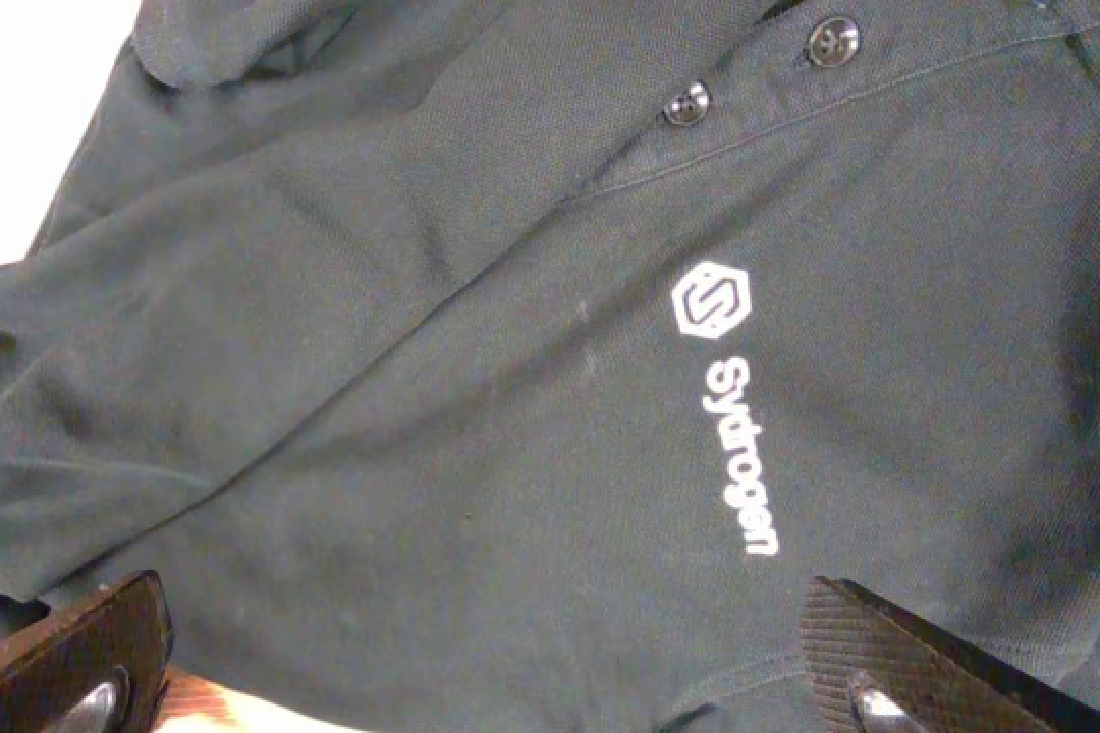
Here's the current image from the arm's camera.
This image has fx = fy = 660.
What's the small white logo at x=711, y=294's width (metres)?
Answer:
0.021 m
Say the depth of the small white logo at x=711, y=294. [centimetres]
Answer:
19.4 cm
